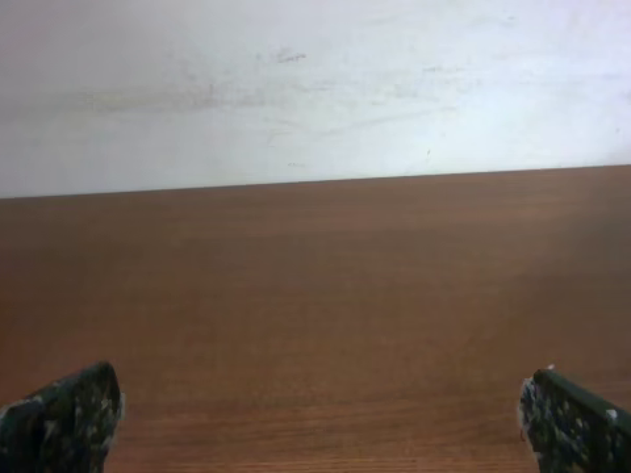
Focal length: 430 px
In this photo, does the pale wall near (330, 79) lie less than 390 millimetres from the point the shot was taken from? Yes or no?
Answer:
No.
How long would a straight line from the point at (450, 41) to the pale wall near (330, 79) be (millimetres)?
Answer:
159
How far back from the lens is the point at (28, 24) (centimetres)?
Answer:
54.3
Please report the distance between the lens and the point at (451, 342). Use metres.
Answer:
0.333
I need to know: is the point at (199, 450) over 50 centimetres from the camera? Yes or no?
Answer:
No.
